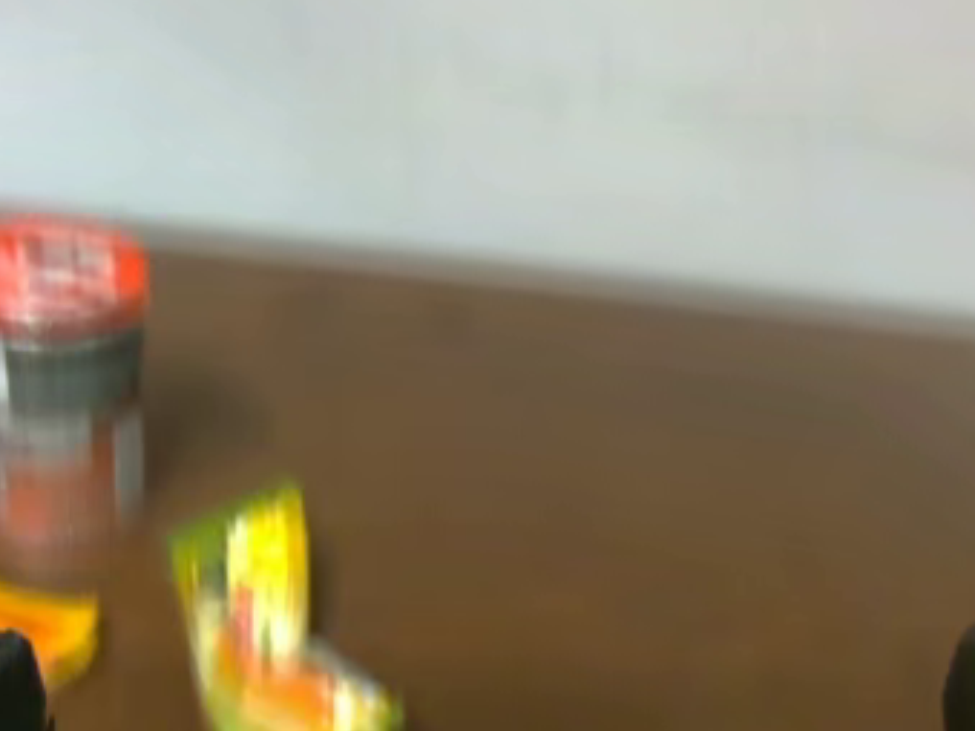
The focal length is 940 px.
Operator: Which half of the photo would you search to find the container seen at <44, 277>, left or right?
Robot: Left
Operator: Scanning the gripper right-to-left across the camera view, does it line up with the green packet seen at <300, 712> after or before crossing where it is now?
Robot: After
Operator: Which direction in the picture, right or left, would the green packet seen at <300, 712> travel if it were pushed directly toward the gripper?
Robot: Right
